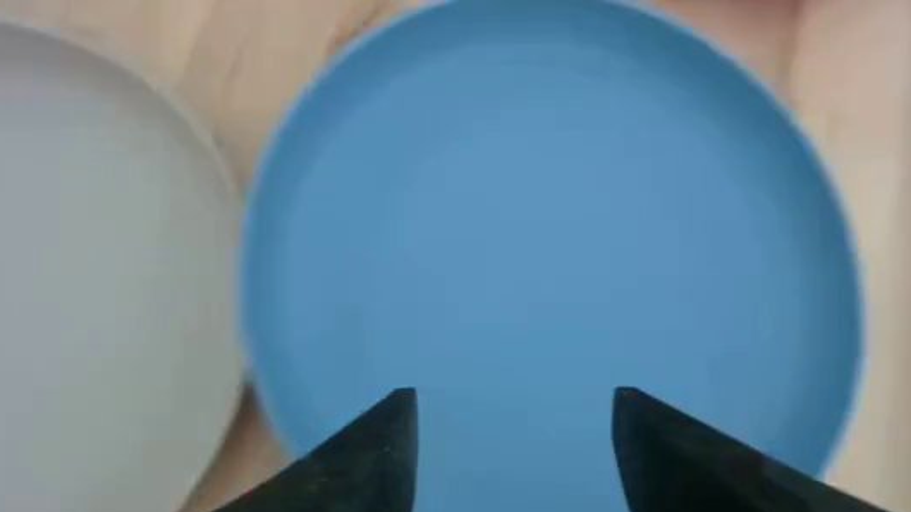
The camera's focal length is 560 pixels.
[request] Tell me the sideways offset of the blue plate at <559, 258> relative to the end effector.
[reply] right: 22 mm
[request] Moving forward 150 mm along where it's aimed, does the hand stay short of the blue plate at <559, 258>? Yes or no?
[reply] no
